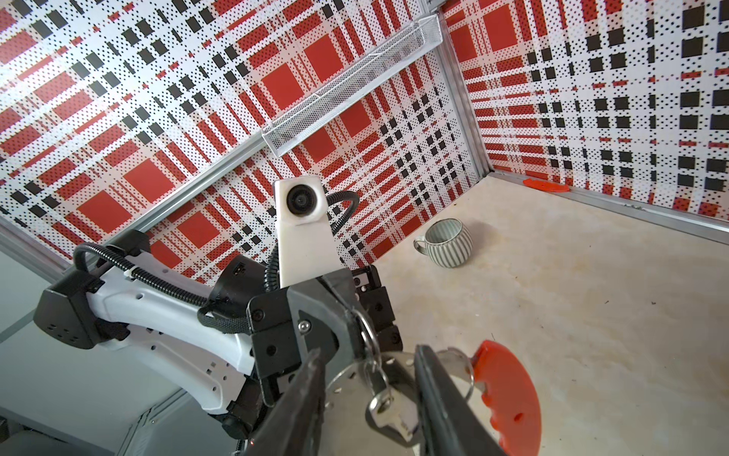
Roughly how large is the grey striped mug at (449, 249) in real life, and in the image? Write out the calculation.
Physical span ≈ 10.6 cm
Edges: (431, 226), (461, 263)
Span in the image = √((461 − 431)² + (263 − 226)²) = 48 px
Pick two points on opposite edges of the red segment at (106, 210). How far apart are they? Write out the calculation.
Physical span ≈ 6.7 cm
Edges: (95, 223), (115, 200)
Span in the image = √((115 − 95)² + (223 − 200)²) = 30 px
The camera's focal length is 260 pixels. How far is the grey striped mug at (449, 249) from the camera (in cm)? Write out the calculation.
Depth = focal length × physical span / span in the image = 260 × 10.6 / 48 = 57.4 cm
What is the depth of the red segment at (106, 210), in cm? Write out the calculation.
Depth = focal length × physical span / span in the image = 260 × 6.7 / 30 = 58.1 cm
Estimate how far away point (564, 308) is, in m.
0.40
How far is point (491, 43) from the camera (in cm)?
56.0
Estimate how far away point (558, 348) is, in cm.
36.8
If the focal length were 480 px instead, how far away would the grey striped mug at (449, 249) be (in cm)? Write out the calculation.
Depth = focal length × physical span / span in the image = 480 × 10.6 / 48 = 106.0 cm
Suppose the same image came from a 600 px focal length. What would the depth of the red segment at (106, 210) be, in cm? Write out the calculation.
Depth = focal length × physical span / span in the image = 600 × 6.7 / 30 = 134.0 cm
